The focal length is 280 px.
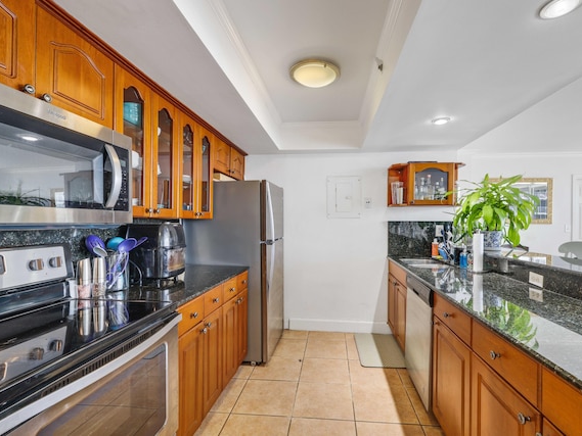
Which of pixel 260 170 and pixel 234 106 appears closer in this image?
pixel 234 106

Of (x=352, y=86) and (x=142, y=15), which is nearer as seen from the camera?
(x=142, y=15)

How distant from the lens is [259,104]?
2.31m

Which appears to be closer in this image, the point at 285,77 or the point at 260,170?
the point at 285,77

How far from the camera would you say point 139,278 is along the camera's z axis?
1.77m

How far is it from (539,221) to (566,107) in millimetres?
2341

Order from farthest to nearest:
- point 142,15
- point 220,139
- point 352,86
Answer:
point 220,139 → point 352,86 → point 142,15

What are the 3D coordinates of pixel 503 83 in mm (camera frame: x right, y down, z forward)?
(1254, -795, 1628)

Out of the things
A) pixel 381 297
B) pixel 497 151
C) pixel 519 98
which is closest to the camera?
pixel 519 98

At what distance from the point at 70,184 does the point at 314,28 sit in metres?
1.48

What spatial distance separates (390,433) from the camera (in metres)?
1.71

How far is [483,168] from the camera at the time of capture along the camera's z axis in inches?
174

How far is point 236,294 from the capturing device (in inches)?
88.6

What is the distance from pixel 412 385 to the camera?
7.24 ft

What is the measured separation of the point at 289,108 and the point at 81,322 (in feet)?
7.85

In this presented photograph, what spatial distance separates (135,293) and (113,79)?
1.09 metres

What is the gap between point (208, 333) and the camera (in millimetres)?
1762

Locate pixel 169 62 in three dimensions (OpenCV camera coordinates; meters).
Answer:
(-0.61, -0.79, 1.46)

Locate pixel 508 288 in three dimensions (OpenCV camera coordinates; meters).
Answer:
(1.32, 0.43, 1.67)

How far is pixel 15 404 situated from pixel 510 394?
1.47 meters

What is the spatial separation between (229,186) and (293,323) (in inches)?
72.2

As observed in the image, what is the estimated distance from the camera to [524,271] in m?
1.85

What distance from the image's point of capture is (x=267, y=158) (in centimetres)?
344
